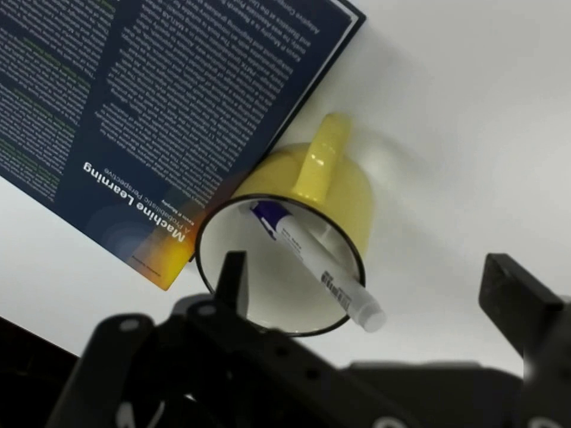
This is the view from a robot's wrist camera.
Prompt: How far back from the lens is point column 436, row 333?
Response: Point column 436, row 333 sits about 34.7 cm away.

Prompt: Identify the one closer to the camera: point column 391, row 268 or point column 420, row 49.
Response: It looks like point column 420, row 49 is nearer.

Prompt: Am I right that point column 222, row 49 is closer to the camera than point column 438, row 267, or not?
Response: yes

